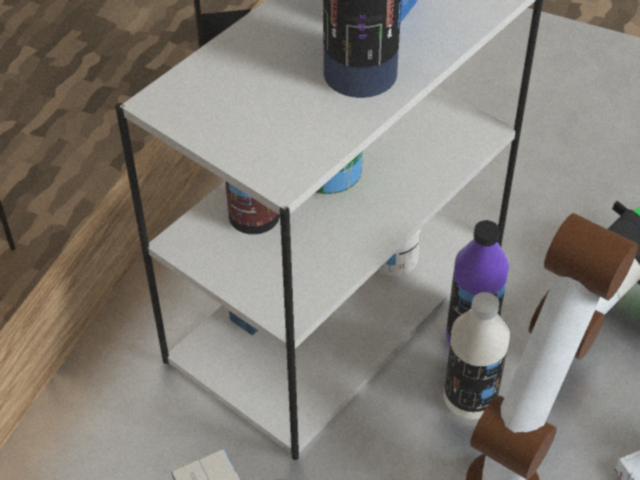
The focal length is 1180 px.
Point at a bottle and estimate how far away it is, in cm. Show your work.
Position in the image: (476, 358)
Opposite edges: (449, 350), (504, 360)
Size in pixels = √((504 − 449)² + (360 − 350)²) = 56 px
True size ≈ 6.5 cm
Depth = focal length × true size ÷ size in pixels = 1180 × 6.5 ÷ 56 = 137.0 cm
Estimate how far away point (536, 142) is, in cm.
176.8
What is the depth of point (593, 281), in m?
1.162
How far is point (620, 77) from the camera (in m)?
1.863
